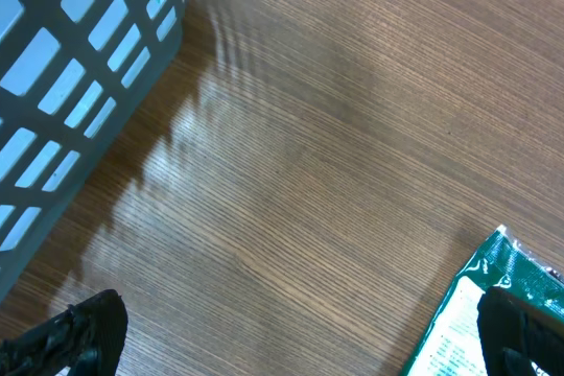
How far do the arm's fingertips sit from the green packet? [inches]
roughly 8.5 inches
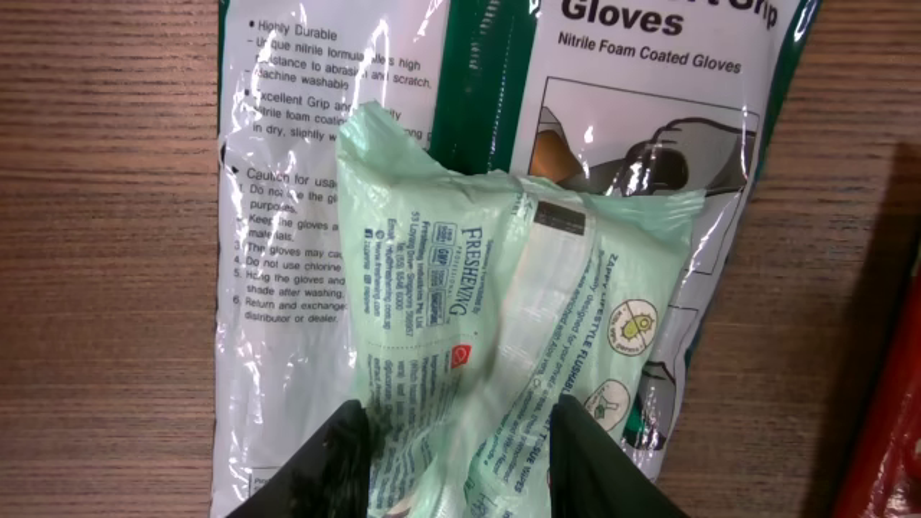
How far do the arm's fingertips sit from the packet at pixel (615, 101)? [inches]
roughly 3.1 inches
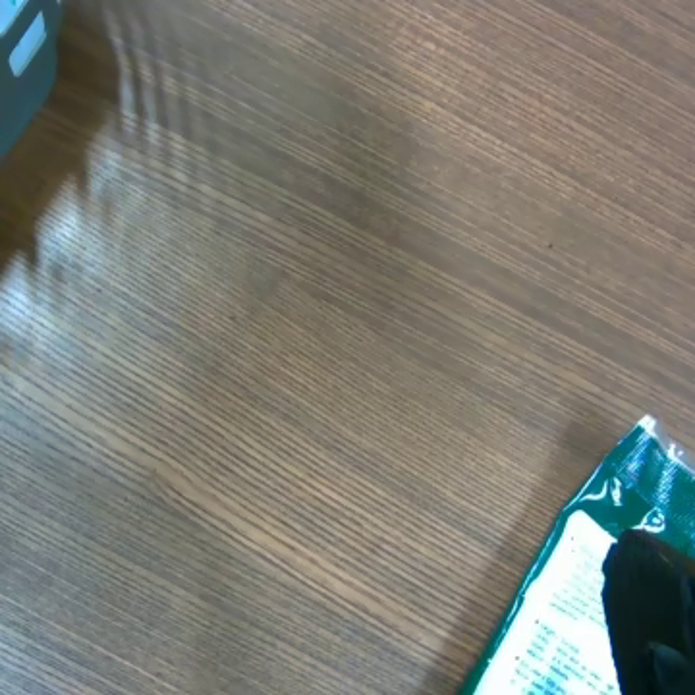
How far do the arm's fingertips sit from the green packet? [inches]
roughly 8.5 inches
